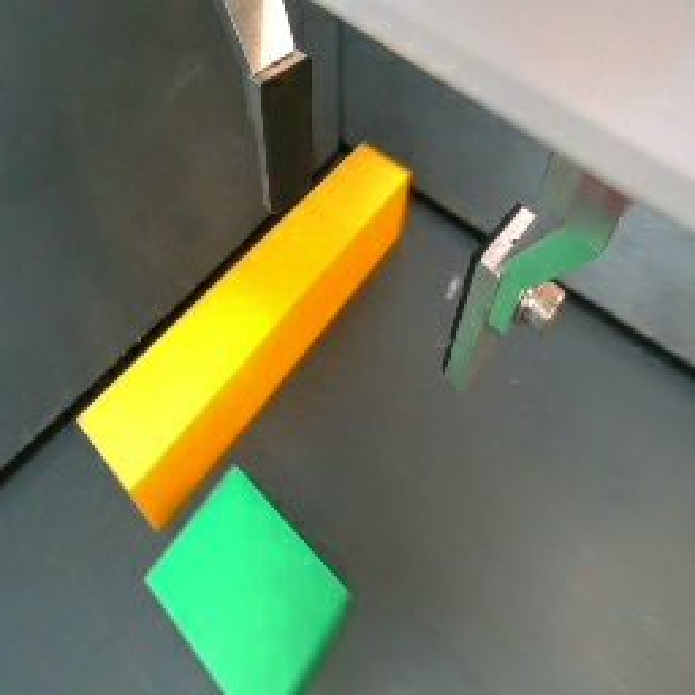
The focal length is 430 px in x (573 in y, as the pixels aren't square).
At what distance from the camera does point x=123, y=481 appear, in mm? About 163 millimetres from the camera.
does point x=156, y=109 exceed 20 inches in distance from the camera no
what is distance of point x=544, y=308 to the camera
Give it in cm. That's 11.2 centimetres.
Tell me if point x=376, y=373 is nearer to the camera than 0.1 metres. no
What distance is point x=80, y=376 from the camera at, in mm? 212 millimetres, roughly.
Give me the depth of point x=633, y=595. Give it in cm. The camera is 18.6 centimetres from point x=633, y=595.
